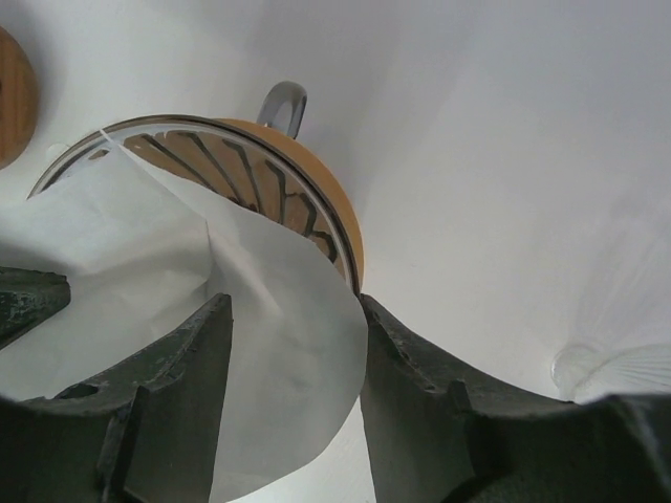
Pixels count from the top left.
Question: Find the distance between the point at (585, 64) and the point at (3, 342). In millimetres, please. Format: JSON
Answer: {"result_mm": 322}

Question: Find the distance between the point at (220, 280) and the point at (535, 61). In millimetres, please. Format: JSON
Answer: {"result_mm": 240}

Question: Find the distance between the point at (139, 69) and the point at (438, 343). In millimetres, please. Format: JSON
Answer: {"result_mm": 263}

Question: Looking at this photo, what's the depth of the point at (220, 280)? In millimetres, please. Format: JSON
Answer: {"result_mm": 142}

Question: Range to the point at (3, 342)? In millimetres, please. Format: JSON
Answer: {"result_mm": 123}

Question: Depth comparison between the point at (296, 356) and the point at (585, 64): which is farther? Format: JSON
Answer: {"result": "point at (585, 64)"}

